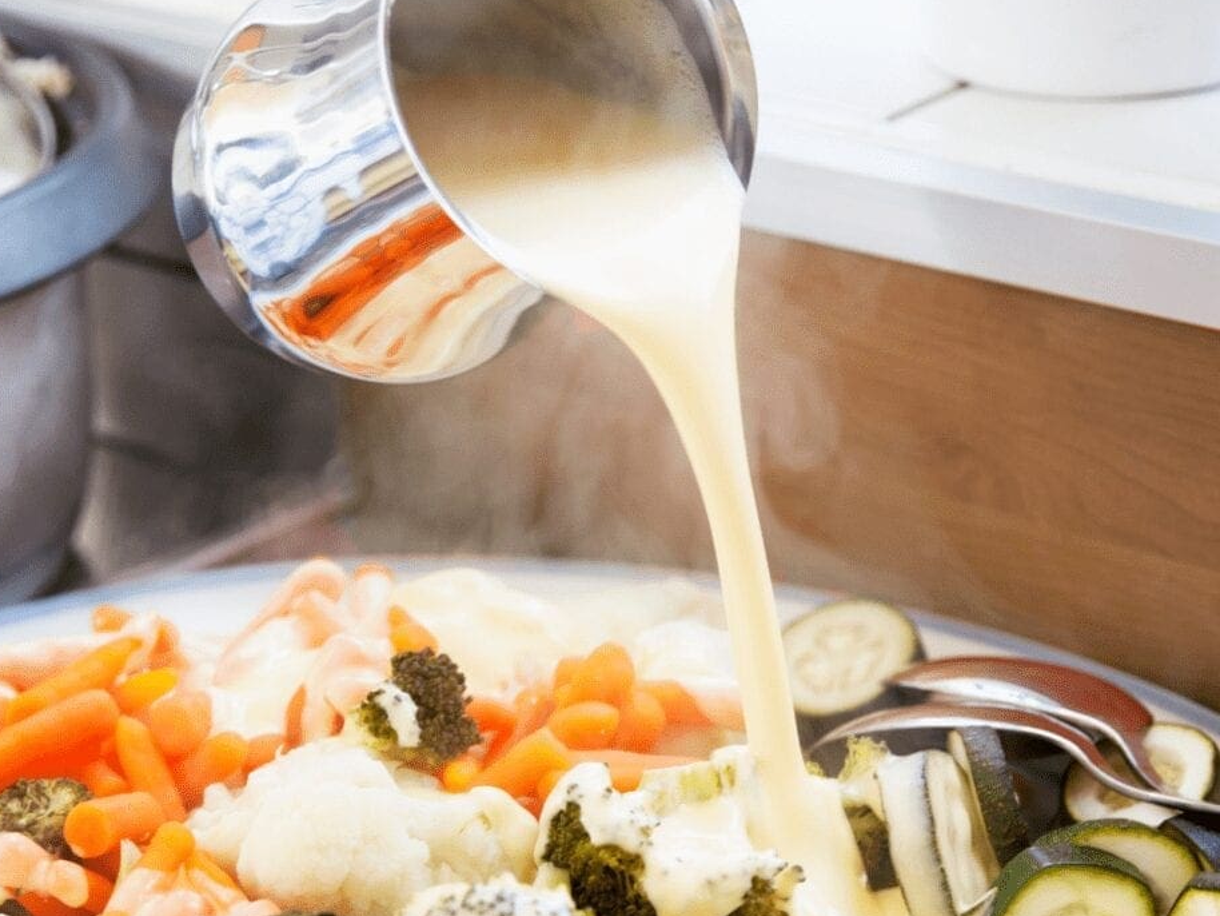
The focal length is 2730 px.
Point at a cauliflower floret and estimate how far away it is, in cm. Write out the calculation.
Position in the image: (359, 833)
Edges: (190, 823), (534, 841)
Size in pixels = sqrt((534 - 190)^2 + (841 - 823)^2) = 344 px
True size ≈ 6.7 cm
Distance from the camera = focal length * true size / size in pixels = 2730 * 6.7 / 344 = 53.2 cm
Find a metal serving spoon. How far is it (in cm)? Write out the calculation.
Position in the image: (1045, 699)
Edges: (900, 670), (1184, 801)
Size in pixels = sqrt((1184 - 900)^2 + (801 - 670)^2) = 313 px
True size ≈ 6.9 cm
Distance from the camera = focal length * true size / size in pixels = 2730 * 6.9 / 313 = 60.2 cm
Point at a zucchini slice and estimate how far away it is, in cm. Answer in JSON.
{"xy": [935, 839], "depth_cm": 54.4}
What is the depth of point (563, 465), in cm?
75.9
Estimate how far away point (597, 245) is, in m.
0.548
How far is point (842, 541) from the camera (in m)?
0.701
